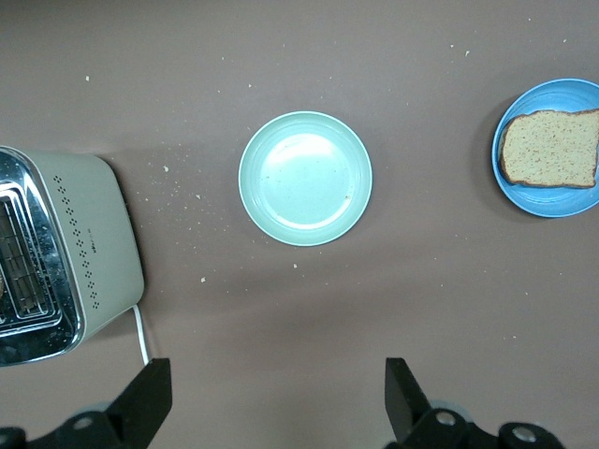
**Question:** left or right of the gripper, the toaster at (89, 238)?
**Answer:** Left.

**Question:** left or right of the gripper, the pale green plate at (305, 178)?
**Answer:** Right.

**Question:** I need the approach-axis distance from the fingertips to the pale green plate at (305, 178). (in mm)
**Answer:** Roughly 400 mm.

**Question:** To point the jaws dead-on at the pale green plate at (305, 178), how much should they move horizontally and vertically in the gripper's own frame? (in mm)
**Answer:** Right 14 mm / up 104 mm.

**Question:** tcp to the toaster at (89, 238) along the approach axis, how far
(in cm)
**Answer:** Roughly 28.8 cm.

